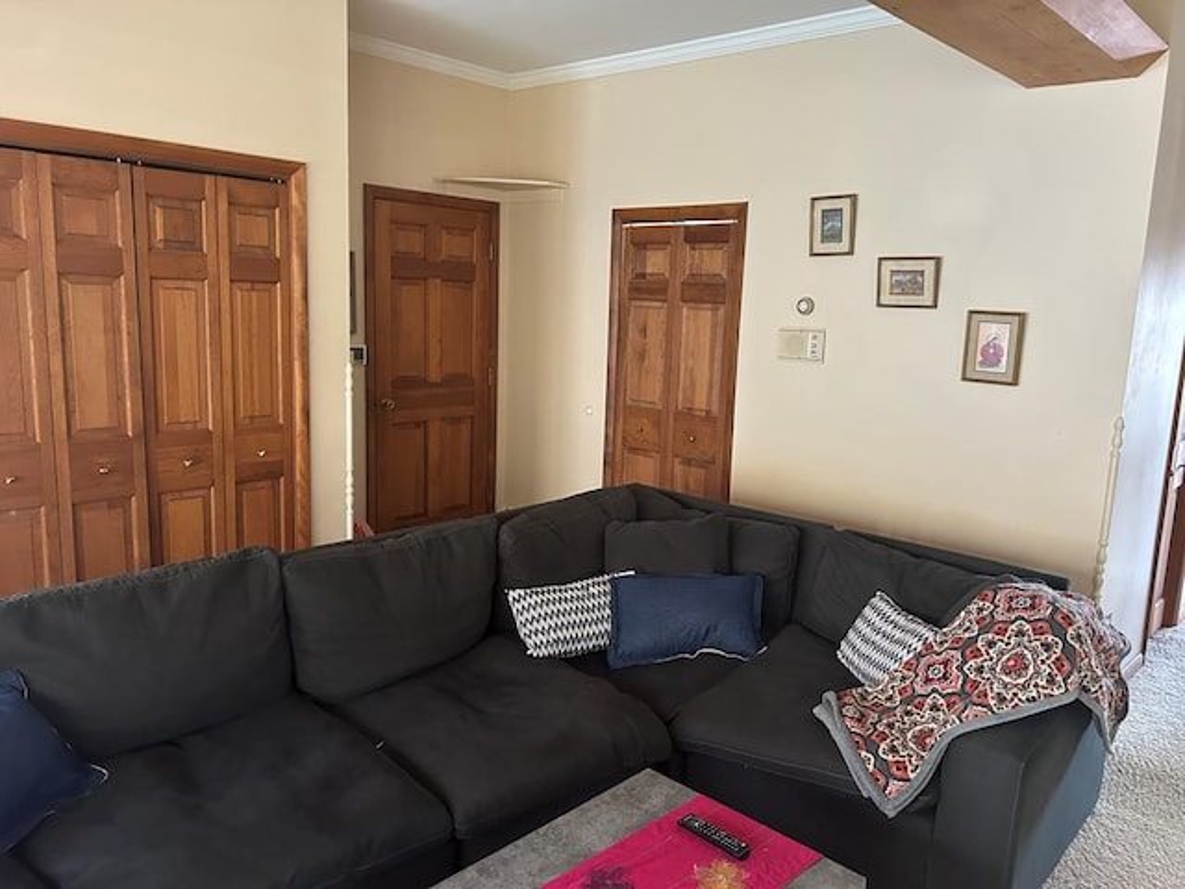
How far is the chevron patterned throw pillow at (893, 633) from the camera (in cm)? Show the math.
Edges: (907, 611), (856, 679)
Actual size across the view: about 25.8 cm
Size in the image = sqrt((907 - 856)^2 + (679 - 611)^2) = 85 px
Focal length: about 880 px
Distance from the camera = focal length * actual size / size in the image = 880 * 25.8 / 85 = 267.1 cm
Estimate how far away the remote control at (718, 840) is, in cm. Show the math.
Edges: (682, 817), (749, 855)
Actual size across the view: about 15.9 cm
Size in the image = sqrt((749 - 682)^2 + (855 - 817)^2) = 77 px
Distance from the camera = focal length * actual size / size in the image = 880 * 15.9 / 77 = 181.7 cm
